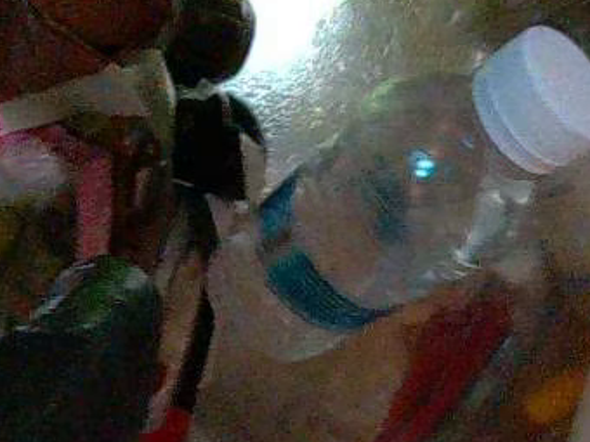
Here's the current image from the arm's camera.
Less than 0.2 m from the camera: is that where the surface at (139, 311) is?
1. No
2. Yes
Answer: 2
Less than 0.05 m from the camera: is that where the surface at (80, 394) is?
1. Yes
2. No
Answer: 2
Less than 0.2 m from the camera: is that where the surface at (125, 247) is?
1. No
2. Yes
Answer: 1
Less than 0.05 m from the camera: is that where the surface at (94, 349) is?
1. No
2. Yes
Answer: 1
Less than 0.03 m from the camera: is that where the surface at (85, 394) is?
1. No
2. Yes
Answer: 1
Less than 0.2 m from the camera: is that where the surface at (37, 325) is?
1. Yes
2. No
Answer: 1
